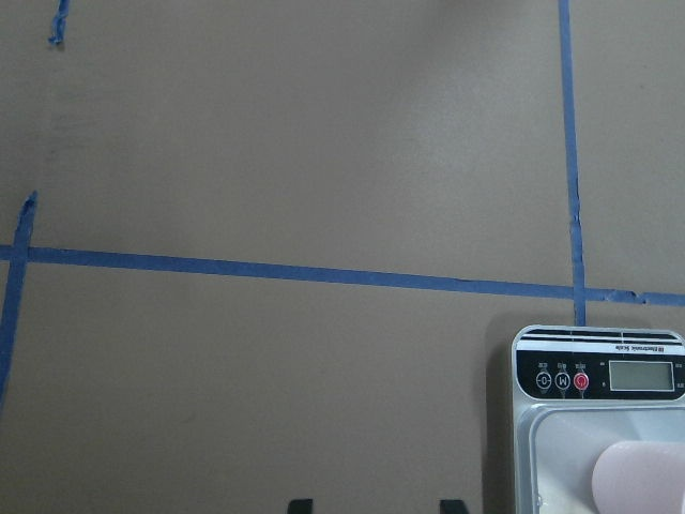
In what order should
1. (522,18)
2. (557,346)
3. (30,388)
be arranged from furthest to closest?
1. (522,18)
2. (557,346)
3. (30,388)

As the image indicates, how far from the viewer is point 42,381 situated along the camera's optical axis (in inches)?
12.23

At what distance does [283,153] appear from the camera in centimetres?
36.4

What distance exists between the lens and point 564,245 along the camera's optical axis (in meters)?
0.392

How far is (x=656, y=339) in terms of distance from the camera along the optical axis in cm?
37.1

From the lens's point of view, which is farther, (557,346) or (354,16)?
(354,16)

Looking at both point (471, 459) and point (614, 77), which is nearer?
point (471, 459)

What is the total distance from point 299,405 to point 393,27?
299 millimetres

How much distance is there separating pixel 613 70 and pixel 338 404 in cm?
36.6

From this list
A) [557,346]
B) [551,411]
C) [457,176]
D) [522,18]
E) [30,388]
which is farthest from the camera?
[522,18]

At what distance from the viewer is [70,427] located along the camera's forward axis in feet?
1.014

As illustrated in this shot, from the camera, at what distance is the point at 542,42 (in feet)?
1.382

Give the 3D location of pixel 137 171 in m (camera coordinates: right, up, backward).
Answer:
(-0.141, 0.060, -0.343)

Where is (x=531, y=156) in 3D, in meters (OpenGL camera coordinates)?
(0.152, 0.082, -0.401)

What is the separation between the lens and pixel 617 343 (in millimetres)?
364

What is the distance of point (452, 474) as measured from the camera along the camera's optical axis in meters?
0.346

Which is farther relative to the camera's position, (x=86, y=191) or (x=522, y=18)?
(x=522, y=18)

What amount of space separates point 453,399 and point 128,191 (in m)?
0.270

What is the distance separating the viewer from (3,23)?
0.343m

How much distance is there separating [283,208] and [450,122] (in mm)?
150

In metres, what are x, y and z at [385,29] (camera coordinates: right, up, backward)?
(0.035, 0.183, -0.396)

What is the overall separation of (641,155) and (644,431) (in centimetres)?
22.5

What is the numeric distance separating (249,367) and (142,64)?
0.750 feet
